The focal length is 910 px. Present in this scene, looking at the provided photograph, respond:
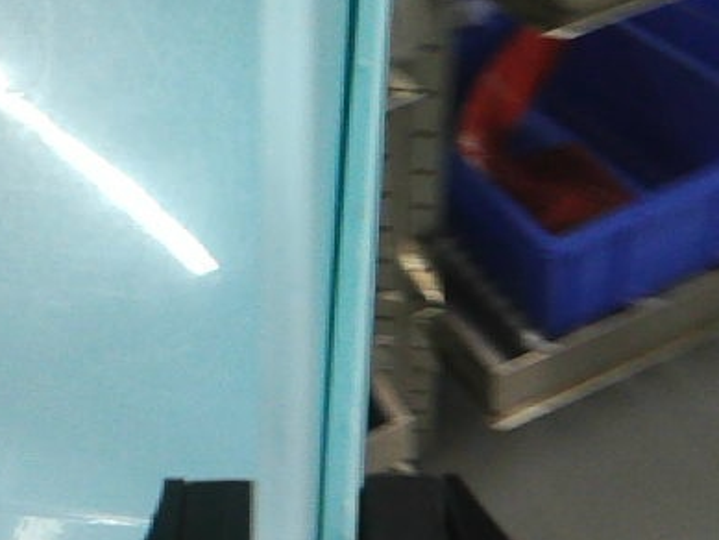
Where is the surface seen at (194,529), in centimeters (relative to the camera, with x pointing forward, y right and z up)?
(9.7, -1.8, -2.8)

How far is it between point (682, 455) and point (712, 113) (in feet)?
1.573

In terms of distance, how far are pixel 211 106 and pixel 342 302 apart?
106 millimetres

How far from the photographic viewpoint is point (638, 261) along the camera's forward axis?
109.7 cm

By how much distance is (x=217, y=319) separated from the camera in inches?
8.34

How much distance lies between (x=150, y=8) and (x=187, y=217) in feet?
0.149

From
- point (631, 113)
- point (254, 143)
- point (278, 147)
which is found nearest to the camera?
point (278, 147)

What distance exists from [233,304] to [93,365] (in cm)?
3.6

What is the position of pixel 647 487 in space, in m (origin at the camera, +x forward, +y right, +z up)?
(1.279, 0.393, -0.298)

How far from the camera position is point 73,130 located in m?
0.197

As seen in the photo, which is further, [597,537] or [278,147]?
[597,537]

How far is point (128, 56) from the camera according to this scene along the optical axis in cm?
19.7

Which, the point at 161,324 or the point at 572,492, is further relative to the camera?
the point at 572,492

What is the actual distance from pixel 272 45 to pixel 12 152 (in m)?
0.126

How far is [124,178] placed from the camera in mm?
200

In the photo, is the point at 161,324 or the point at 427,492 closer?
the point at 427,492

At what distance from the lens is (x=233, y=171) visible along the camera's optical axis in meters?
0.202

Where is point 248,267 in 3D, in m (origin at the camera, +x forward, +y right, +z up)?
(0.210, -0.026, 0.001)

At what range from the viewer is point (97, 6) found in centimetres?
19.5

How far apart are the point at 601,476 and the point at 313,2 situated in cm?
125.3

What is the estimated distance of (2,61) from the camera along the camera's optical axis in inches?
7.66

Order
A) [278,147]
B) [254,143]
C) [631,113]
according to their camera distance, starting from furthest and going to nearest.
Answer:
[631,113] > [254,143] > [278,147]

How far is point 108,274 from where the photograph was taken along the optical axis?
0.207m
